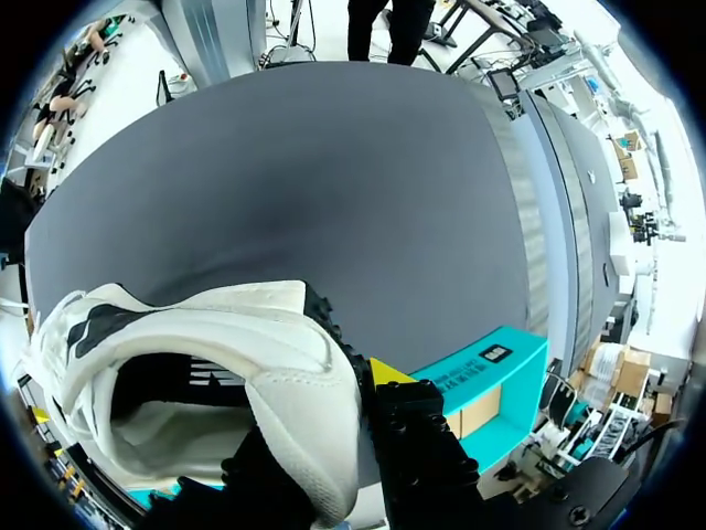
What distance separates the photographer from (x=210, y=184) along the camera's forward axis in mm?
311

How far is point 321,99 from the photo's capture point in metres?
0.345

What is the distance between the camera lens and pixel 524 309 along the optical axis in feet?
1.576

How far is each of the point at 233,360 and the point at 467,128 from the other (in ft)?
1.941

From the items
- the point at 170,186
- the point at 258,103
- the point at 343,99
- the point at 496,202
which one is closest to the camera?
the point at 170,186

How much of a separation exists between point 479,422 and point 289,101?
0.861 metres

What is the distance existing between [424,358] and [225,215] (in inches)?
17.00

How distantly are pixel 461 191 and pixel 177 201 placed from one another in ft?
1.741

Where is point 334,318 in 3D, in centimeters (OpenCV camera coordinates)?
(-2.6, 7.7, 36.8)

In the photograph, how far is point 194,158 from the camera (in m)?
0.300

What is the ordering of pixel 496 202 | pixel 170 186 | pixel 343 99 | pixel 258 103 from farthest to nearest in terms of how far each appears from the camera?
1. pixel 496 202
2. pixel 343 99
3. pixel 258 103
4. pixel 170 186

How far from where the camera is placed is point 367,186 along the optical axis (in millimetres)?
371

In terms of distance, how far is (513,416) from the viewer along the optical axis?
0.421 meters

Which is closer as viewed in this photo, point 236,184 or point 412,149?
point 236,184

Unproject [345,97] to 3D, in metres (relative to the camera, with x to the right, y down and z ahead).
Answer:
(-0.010, -0.328, 0.355)

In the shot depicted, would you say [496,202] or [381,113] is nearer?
[381,113]

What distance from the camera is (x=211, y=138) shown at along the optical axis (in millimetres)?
304

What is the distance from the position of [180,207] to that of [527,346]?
0.680 meters

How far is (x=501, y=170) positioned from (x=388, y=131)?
0.306m

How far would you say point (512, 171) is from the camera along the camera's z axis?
18.01 inches

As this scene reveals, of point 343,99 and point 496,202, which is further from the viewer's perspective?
point 496,202

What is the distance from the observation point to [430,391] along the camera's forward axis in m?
0.080

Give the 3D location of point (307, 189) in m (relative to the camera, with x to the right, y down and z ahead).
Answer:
(-0.069, -0.128, 0.349)
